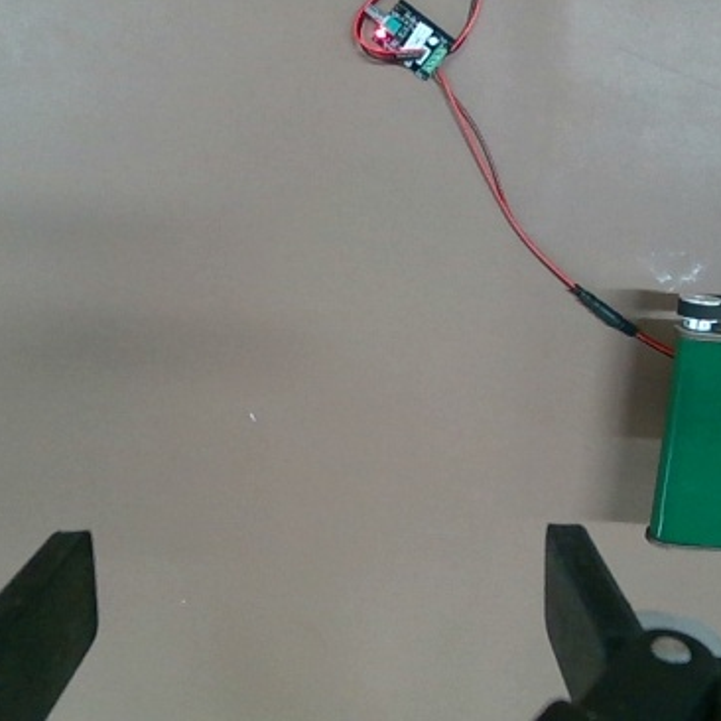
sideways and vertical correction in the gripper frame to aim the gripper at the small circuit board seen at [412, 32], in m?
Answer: 0.038 m right, then 0.186 m up
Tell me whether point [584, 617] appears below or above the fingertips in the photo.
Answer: below
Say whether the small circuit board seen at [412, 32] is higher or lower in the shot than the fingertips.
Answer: higher
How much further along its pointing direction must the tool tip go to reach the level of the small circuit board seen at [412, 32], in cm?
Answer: 38.8 cm
